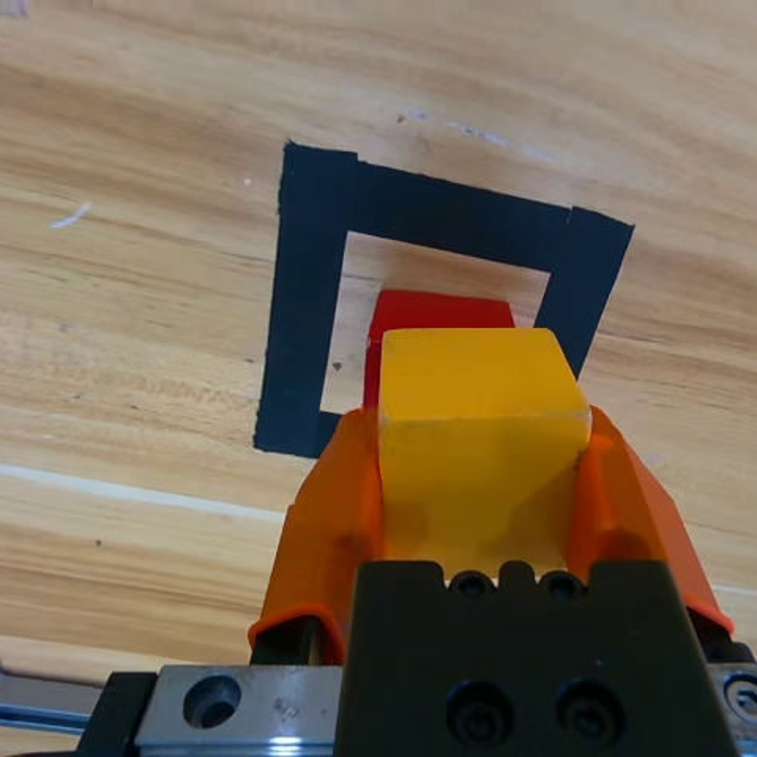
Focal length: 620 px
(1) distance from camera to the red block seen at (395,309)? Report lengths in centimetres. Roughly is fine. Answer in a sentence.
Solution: The red block seen at (395,309) lies at roughly 18 centimetres from the camera.
